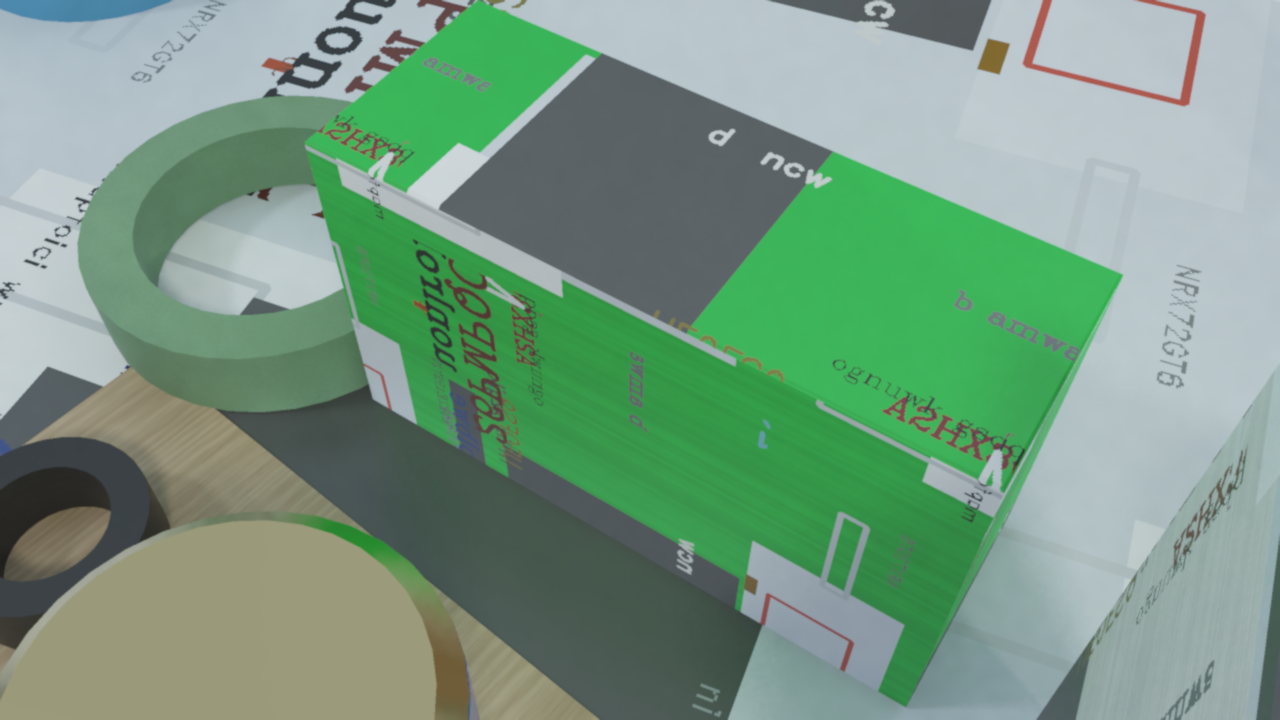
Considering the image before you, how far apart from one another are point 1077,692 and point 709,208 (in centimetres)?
11.8

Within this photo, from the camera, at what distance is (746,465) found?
259 mm

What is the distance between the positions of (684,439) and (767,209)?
52 millimetres

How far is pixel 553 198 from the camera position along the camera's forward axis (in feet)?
0.855

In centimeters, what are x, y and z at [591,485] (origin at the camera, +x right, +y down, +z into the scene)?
(-1.2, 3.1, 30.7)

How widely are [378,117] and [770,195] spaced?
3.53 inches

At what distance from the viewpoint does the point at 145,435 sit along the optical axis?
1.108 ft

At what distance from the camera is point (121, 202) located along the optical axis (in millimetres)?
359

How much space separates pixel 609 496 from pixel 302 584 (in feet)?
0.447

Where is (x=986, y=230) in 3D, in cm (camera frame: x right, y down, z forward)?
(7.2, -2.7, 25.6)

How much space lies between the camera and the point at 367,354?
1.078 feet

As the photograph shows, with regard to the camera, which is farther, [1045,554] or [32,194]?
[32,194]

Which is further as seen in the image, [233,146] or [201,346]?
[233,146]

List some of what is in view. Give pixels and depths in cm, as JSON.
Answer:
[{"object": "box", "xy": [702, 331], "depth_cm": 23.9}]

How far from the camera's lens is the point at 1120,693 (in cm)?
18.8

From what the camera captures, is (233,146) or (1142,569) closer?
(1142,569)

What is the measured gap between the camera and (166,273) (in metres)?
0.376

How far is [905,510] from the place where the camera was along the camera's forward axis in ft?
0.781
